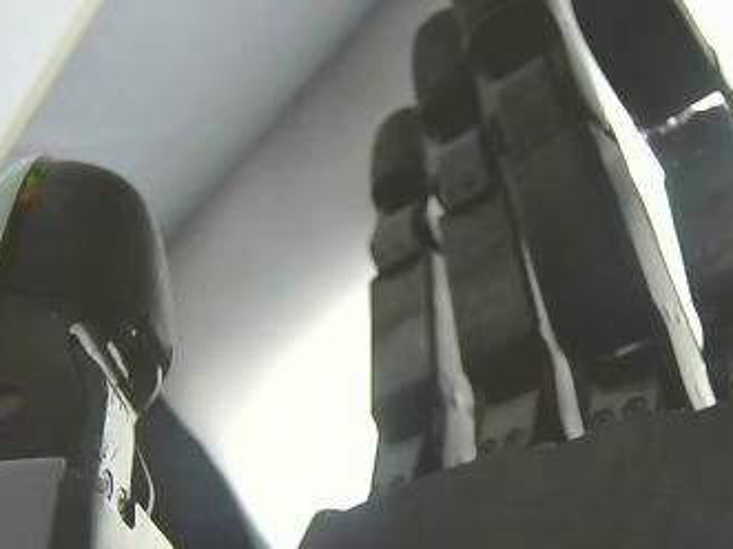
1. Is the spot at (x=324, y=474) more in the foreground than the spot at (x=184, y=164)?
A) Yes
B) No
B
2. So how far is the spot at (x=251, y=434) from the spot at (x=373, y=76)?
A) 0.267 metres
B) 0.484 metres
A
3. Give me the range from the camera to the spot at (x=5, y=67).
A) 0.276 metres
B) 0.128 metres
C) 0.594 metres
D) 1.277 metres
A
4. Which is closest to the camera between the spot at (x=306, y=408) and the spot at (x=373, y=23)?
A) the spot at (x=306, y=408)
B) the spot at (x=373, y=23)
B
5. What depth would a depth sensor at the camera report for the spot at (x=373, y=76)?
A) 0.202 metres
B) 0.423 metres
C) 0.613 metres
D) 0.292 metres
B
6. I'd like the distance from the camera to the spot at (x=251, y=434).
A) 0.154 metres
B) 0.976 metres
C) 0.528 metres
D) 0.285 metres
C
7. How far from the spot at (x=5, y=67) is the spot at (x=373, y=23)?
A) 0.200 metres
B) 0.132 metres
A
